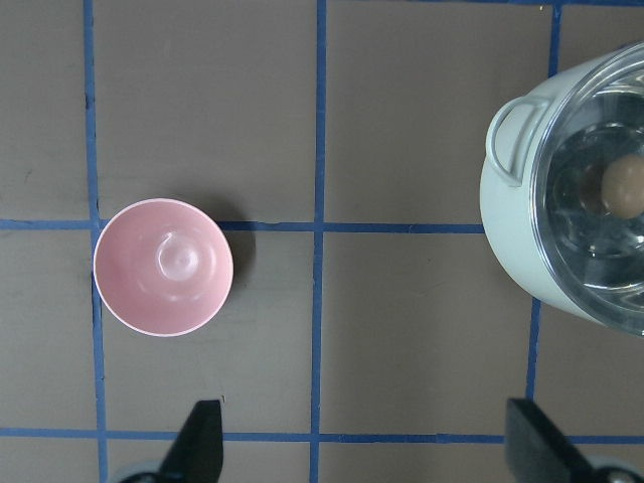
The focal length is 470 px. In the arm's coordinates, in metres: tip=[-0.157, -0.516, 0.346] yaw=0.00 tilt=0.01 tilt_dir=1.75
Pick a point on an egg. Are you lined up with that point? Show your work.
Egg: pixel (622, 180)
Going straight down, the gripper lands at: (337, 266)
Error right in the image ≈ 0.264 m
Error up in the image ≈ 0.087 m
Image right, in the arm's axes = (cos(yaw), sin(yaw)) = (cos(0.00), sin(0.00)) = (1.000, 0.000)
Image up, in the arm's axes = (-sin(yaw), cos(yaw)) = (0.000, 1.000)
Move = error right * image right + error up * image up = 0.264 * (1.000, 0.000) + 0.087 * (0.000, 1.000) = (0.264, 0.087) m
New position = tip + move = (-0.157, -0.516) + (0.264, 0.087) = (0.107, -0.429) m
Distance to move = sqrt(0.264^2 + 0.087^2) = 0.278 m
Lined up (within 0.02 m)? 0.278 >= 0.02, so no
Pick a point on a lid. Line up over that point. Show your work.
Lid: pixel (587, 186)
Going straight down, the gripper lands at: (337, 266)
Error right in the image ≈ 0.246 m
Error up in the image ≈ 0.082 m
Image right, in the arm's axes = (cos(yaw), sin(yaw)) = (cos(0.00), sin(0.00)) = (1.000, 0.000)
Image up, in the arm's axes = (-sin(yaw), cos(yaw)) = (0.000, 1.000)
Move = error right * image right + error up * image up = 0.246 * (1.000, 0.000) + 0.082 * (0.000, 1.000) = (0.246, 0.082) m
New position = tip + move = (-0.157, -0.516) + (0.246, 0.082) = (0.089, -0.434) m
Distance to move = sqrt(0.246^2 + 0.082^2) = 0.259 m
Lined up to begin with (within 0.02 m)? 0.259 >= 0.02, so no
